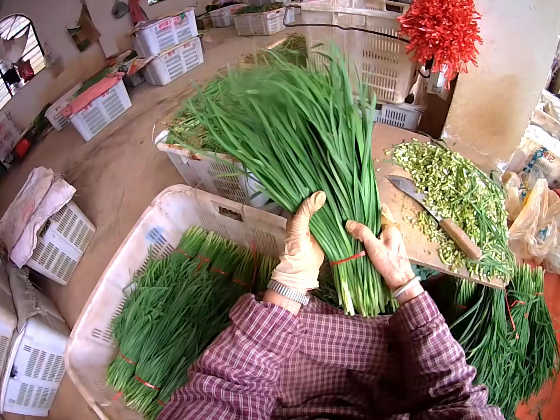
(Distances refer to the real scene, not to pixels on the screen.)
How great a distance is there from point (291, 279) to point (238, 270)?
416 mm

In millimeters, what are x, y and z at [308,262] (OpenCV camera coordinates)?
(40, 74, 352)

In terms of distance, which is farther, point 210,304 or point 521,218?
point 521,218

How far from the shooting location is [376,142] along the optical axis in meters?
0.665

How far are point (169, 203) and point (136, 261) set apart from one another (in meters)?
0.207

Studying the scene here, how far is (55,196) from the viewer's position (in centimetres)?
79.5

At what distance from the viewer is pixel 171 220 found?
2.474ft

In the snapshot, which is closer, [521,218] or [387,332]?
[387,332]

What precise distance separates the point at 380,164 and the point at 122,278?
780 mm

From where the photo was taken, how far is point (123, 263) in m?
0.612

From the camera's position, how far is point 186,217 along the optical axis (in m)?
0.794

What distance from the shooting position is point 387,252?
320 millimetres

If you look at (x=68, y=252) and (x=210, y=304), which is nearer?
(x=210, y=304)

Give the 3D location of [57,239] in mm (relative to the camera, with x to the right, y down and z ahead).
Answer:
(-1067, 135, 859)

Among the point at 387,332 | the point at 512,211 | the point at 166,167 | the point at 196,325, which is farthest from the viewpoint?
the point at 166,167

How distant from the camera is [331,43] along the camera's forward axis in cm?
74.8

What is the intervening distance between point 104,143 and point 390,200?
6.921 ft

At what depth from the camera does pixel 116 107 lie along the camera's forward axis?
188.1 centimetres

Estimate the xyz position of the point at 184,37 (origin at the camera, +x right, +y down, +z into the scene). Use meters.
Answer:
(-1.010, -1.799, 2.071)

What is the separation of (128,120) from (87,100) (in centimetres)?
46.6

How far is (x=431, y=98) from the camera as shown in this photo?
0.834m

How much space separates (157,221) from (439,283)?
3.090 ft

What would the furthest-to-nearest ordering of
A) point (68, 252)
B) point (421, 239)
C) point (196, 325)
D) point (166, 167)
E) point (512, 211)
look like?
point (166, 167) > point (68, 252) > point (512, 211) > point (196, 325) > point (421, 239)
